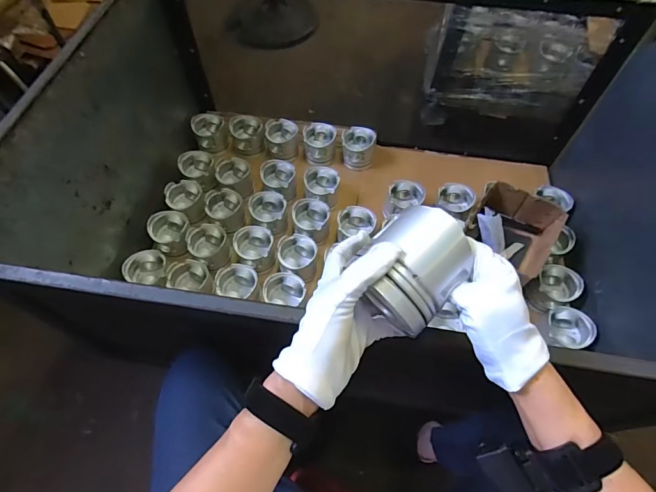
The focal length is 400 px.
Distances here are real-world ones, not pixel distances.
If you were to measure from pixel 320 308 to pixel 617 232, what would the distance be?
31.22 inches

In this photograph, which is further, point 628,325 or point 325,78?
point 325,78

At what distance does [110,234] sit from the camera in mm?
857

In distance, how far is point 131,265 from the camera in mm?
917

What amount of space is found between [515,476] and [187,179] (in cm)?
96.1

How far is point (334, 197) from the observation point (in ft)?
3.594

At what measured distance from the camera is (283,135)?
1143mm

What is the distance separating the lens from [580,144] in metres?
1.015

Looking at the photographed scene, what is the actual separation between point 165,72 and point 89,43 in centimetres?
26.0

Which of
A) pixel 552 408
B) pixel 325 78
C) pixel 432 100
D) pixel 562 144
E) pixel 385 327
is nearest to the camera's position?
pixel 552 408

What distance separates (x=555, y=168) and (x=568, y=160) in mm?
54

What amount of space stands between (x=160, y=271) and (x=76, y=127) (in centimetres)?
35.0

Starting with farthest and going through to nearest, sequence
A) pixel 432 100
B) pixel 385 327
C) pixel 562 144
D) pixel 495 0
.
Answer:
pixel 432 100 → pixel 562 144 → pixel 495 0 → pixel 385 327

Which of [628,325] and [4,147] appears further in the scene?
[628,325]

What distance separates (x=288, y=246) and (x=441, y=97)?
77.2 centimetres

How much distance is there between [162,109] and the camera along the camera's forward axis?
39.73 inches

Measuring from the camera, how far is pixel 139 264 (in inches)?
36.56

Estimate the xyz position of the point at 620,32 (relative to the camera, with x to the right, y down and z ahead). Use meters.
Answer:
(0.626, -0.458, 0.849)

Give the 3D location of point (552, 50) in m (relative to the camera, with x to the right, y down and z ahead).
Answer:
(0.691, -0.600, 1.220)

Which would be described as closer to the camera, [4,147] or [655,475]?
[4,147]

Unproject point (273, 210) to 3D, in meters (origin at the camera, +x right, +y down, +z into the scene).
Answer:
(-0.142, -0.092, 1.030)

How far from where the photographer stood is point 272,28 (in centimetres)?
184.2

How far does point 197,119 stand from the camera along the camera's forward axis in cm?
114.1
